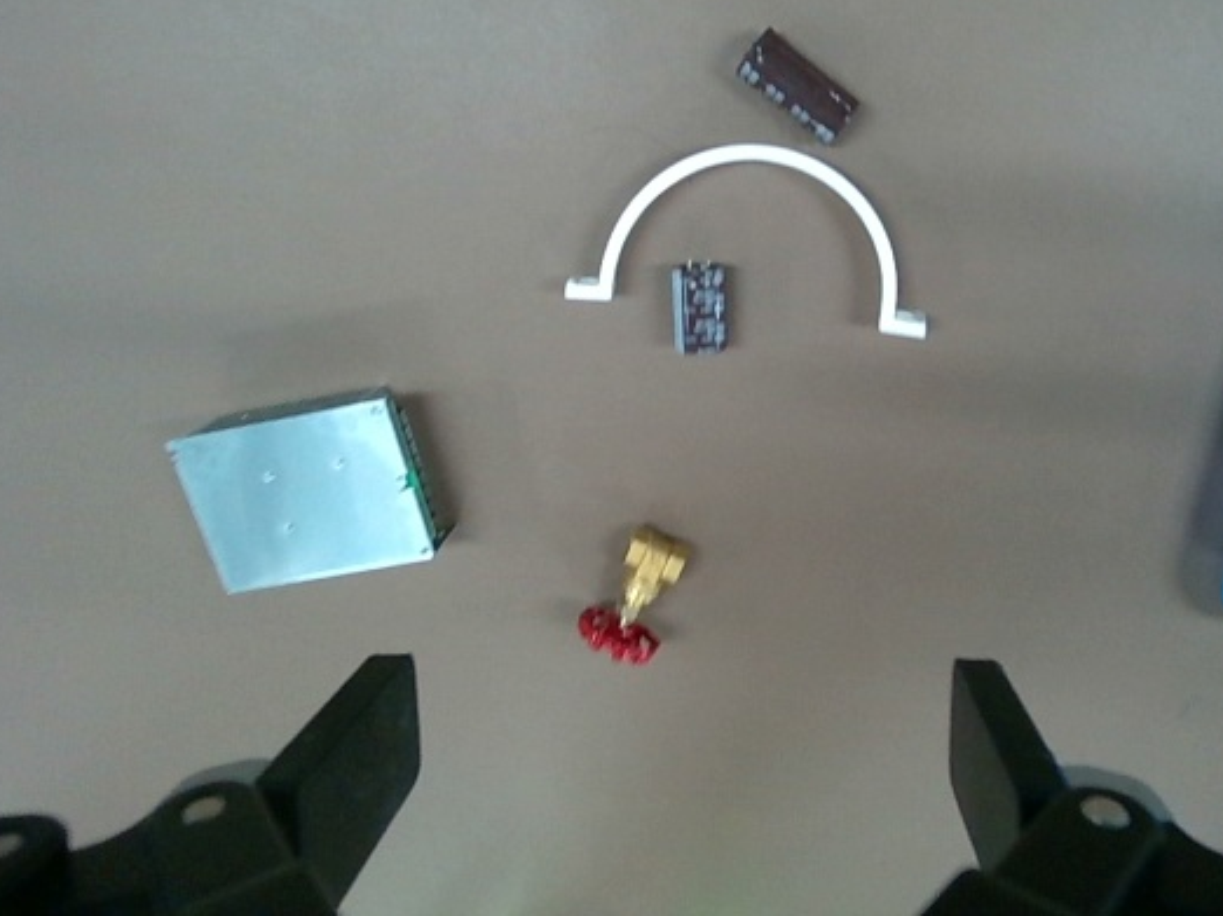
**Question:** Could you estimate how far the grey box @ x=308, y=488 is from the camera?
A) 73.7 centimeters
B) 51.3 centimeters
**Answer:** B)

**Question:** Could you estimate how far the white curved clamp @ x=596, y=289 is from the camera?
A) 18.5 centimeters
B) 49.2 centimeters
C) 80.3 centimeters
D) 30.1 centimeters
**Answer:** B)

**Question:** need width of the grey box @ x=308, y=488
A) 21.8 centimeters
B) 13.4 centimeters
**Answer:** B)

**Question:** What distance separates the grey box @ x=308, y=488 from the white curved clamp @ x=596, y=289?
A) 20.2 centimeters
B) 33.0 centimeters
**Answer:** A)

